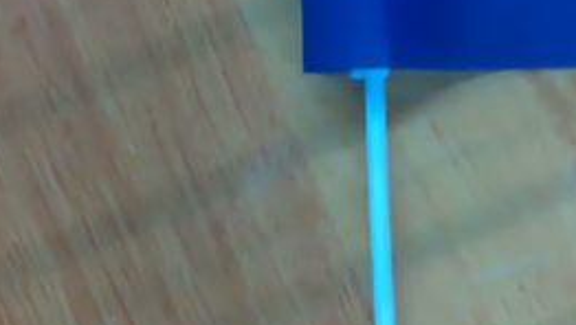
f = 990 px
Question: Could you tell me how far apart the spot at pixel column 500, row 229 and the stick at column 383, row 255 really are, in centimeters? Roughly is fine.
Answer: My estimate is 4 centimeters.

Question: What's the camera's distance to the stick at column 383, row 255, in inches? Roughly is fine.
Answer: Approximately 11 inches.

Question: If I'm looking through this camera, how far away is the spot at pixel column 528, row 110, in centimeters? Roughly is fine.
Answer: I'd estimate 28 centimeters.

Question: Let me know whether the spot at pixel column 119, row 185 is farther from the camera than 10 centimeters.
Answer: yes

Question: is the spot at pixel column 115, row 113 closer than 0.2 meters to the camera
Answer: no

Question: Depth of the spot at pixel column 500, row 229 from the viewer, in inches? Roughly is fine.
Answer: Looks like 11 inches.

